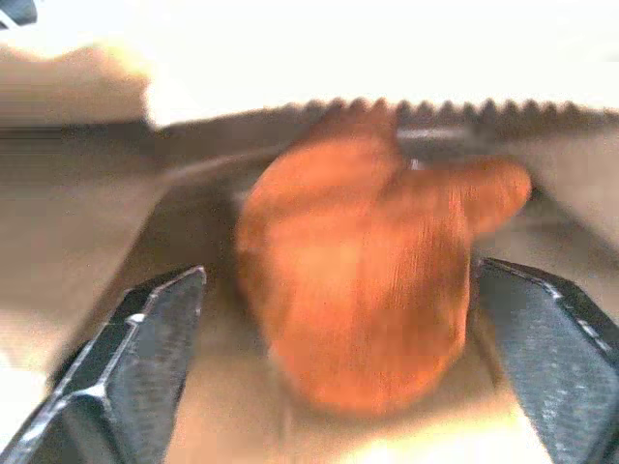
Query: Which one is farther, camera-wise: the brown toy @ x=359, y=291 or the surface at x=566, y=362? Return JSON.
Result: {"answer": "brown toy @ x=359, y=291"}
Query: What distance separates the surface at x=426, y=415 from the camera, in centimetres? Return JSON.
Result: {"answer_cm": 10.2}
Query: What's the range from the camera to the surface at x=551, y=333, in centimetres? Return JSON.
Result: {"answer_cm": 7.5}
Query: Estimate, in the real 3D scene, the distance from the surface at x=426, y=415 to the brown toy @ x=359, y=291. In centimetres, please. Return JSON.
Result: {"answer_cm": 3.8}
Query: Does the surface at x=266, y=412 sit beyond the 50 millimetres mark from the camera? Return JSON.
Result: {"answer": true}
